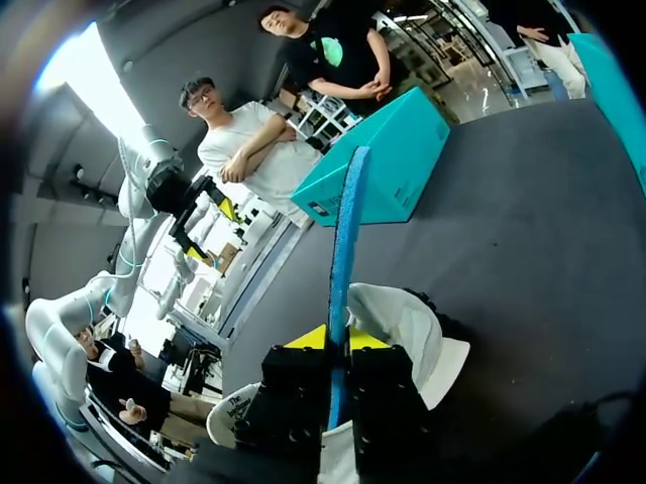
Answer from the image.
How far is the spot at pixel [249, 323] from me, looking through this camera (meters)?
About 0.672 meters.
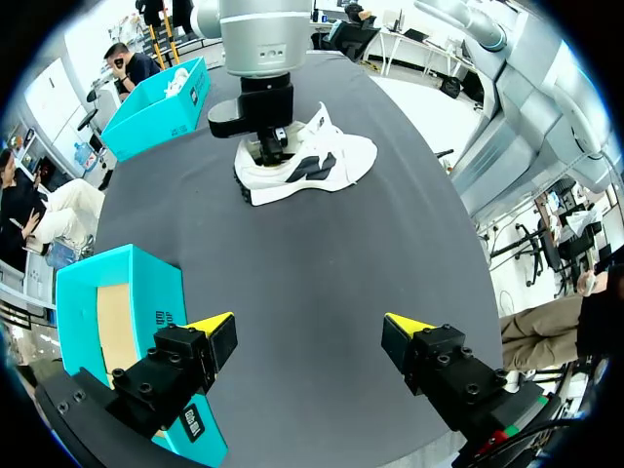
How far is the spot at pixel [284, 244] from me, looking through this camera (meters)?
About 0.354 meters.
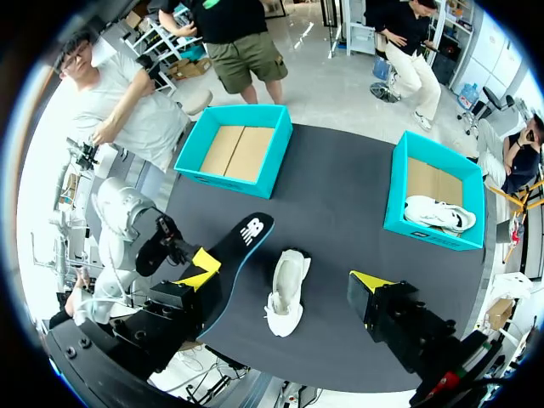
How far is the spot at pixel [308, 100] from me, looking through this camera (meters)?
About 1.651 meters.
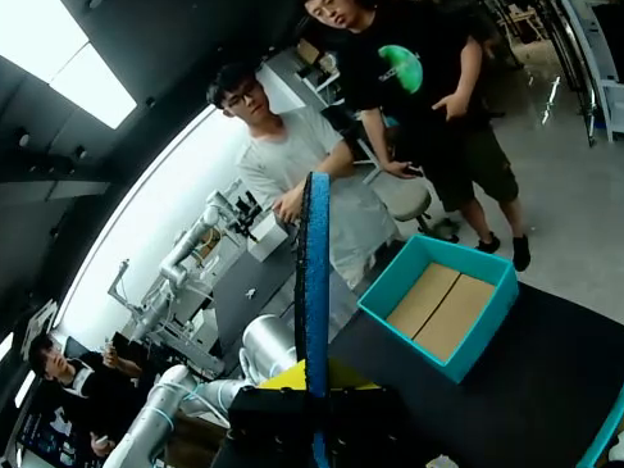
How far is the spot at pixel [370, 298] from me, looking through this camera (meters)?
About 0.804 meters.
